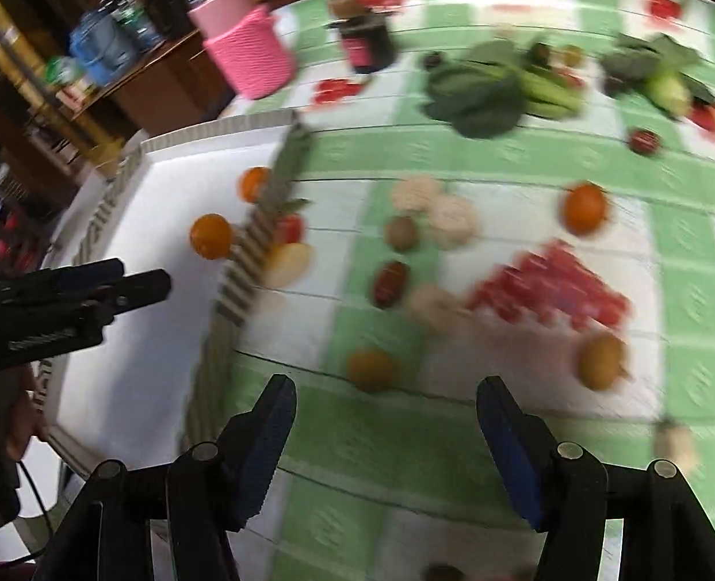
Report the depth value at the small dark red fruit at column 645, row 140. Answer: roughly 17.2 cm
Seen from the camera, which is farther off, the yellow-brown fruit at column 601, row 360 or the dark jar at column 367, row 40? Answer: the dark jar
Is the pink cup at column 251, row 46 more in the foreground than the kiwi at column 401, row 232? Answer: no
How far away does the small orange fruit at column 370, row 367 sit from the point where this was shot? Answer: roughly 17.2 cm
Need the closer of pixel column 159, row 387 and pixel column 508, row 384 to the camera. Answer: pixel column 508, row 384
